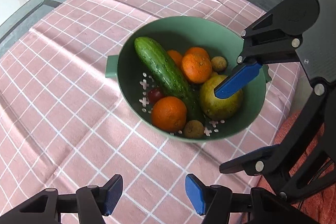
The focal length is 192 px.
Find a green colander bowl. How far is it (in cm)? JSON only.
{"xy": [252, 113], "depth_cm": 21.3}
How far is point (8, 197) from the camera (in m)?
0.244
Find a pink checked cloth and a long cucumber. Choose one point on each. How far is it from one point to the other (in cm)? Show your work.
Pink checked cloth: pixel (50, 105), depth ≈ 29.4 cm
Long cucumber: pixel (165, 69), depth ≈ 23.7 cm
Gap in the image plane ≈ 19.7 cm
Depth gap = 29.4 - 23.7 = 5.7 cm
Distance = sqrt(gap in the image plane^2 + depth gap^2) = sqrt(19.7^2 + 5.7^2) = 20.5 cm
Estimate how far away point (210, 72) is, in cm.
25.4
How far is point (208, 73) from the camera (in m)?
0.250
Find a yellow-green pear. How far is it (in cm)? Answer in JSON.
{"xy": [220, 104], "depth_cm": 23.7}
